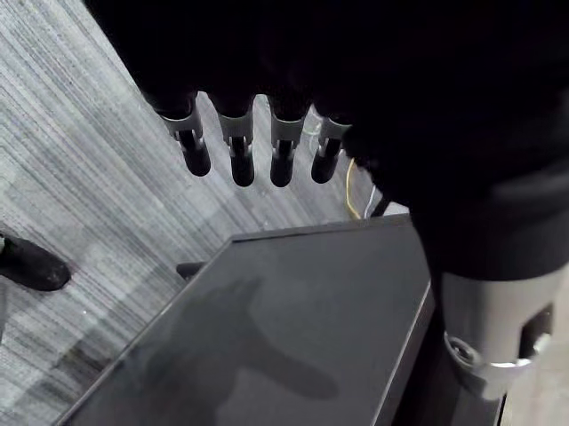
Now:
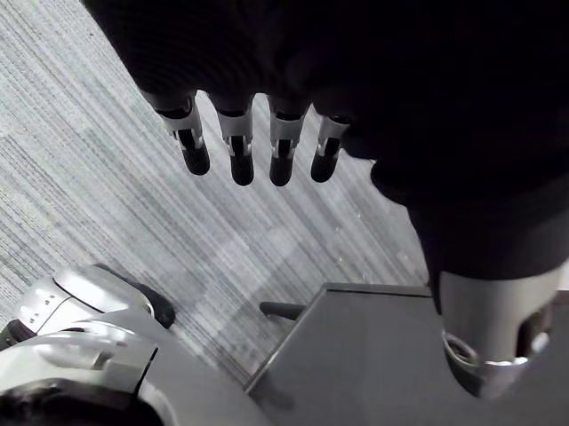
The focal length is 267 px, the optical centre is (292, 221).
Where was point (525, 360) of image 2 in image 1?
on the gripper
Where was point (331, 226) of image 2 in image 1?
[257, 190]
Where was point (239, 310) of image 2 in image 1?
[152, 272]
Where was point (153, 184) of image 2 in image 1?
[38, 124]
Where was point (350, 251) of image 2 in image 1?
[278, 216]
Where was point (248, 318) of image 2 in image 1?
[163, 280]
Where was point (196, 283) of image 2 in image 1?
[98, 241]
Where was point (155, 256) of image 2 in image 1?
[42, 208]
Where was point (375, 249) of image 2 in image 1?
[304, 215]
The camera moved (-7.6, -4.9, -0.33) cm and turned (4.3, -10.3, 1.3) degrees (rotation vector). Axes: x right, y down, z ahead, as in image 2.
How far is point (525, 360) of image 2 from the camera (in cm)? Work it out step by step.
Same point in image 1: it moves with the camera, so can't triangulate
Estimated depth ≈ 7.4 cm
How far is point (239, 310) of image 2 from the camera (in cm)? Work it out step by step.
Same point in image 1: (152, 272)
Lens distortion: small
With the camera's turn undone = (152, 272) rotated by (-4.3, 10.3, -1.3) degrees = (208, 291)
Parallax in x = 208 - 239 = -31 px
Pixels from centre = 208 - 292 = -84 px
Depth = (focal length · move right - pixels from centre · move ahead) / parallax = (267 · (-7.6) - (-84) · (-0.33)) / (-31) = (-2029.2 - 27.72) / (-31) = -2056.92 / (-31) = 66.4 cm
